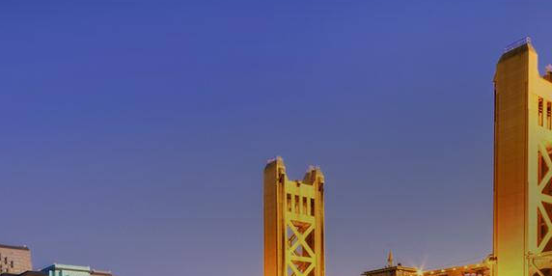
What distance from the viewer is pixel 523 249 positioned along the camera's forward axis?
188 ft

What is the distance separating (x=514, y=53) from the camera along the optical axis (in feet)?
204

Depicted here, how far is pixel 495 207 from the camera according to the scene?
61.1 m

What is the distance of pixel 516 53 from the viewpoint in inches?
2437

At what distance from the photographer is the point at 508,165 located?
61299 millimetres

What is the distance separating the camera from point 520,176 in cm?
5957

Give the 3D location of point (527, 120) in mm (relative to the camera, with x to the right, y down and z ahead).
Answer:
(20697, -1398, 59857)

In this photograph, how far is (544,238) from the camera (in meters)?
60.9

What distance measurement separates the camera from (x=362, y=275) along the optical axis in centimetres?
7434

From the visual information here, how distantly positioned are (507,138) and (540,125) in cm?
338

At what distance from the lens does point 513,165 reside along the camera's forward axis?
6072 cm

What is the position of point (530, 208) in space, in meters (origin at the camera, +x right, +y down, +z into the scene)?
(20.66, 5.83, 58.58)

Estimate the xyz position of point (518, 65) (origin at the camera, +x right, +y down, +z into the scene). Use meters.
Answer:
(20.39, -6.05, 61.37)
